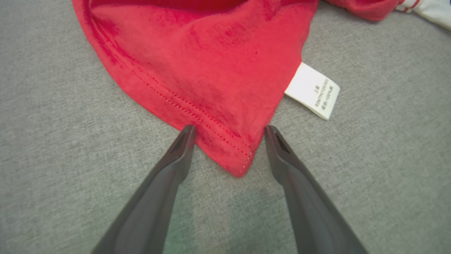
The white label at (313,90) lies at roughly 4.1 inches from the camera.
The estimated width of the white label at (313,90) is 1.2 inches.
